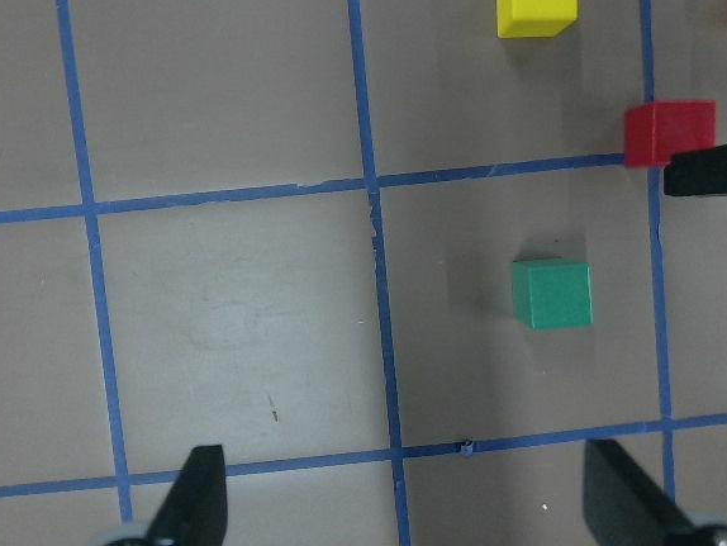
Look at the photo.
[request] Before grasping, in my camera's picture, do I need to go up or down to point straight at the red block at (661, 128)?
[reply] Up.
[request] Where does the red block at (661, 128) sit laterally compared with the fingertips? (in m) A rough figure will do.
[reply] 0.22 m right.
[request] How much lateral travel brings the tool tip in line with the green block at (551, 286)? (in m) A rough figure will do.
[reply] 0.14 m right.
[request] If the hand keeps moving straight where it points, how far until the fingertips are level with the red block at (661, 128)? (in m) A rough figure will do.
[reply] 0.30 m.
[request] How far forward along the tool axis does the green block at (551, 286) sit relative to the gripper's fingertips? (in m) A rough figure will do.
[reply] 0.30 m.
